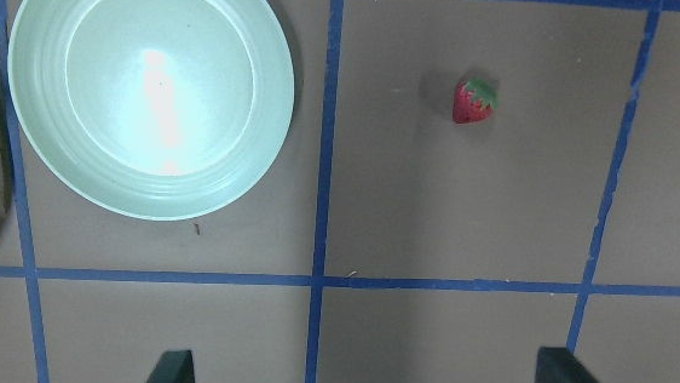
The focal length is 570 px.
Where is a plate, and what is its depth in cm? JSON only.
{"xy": [150, 62], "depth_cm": 40.8}
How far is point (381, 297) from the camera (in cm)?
49.0
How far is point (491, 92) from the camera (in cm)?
42.2
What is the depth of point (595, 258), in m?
0.489
